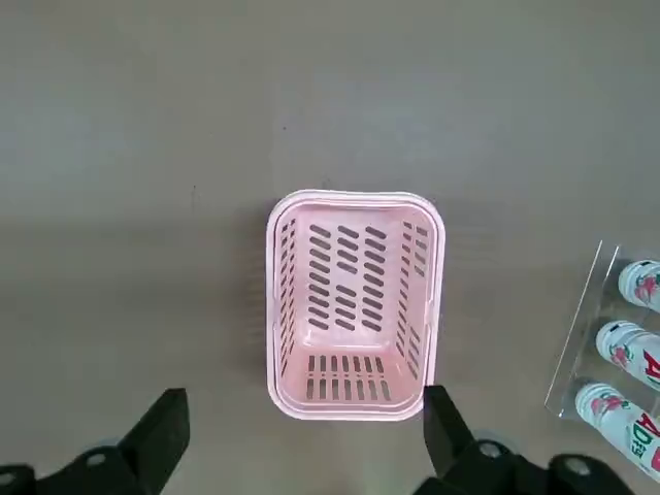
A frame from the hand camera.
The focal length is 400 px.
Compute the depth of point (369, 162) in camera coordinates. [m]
Looks like 0.579 m.
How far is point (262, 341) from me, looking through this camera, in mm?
Maybe 626 mm.
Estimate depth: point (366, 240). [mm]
Roughly 598 mm from the viewpoint.
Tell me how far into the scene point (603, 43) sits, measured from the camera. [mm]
It's roughly 554 mm from the lens.
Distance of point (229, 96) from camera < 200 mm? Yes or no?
no
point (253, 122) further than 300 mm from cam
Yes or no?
yes
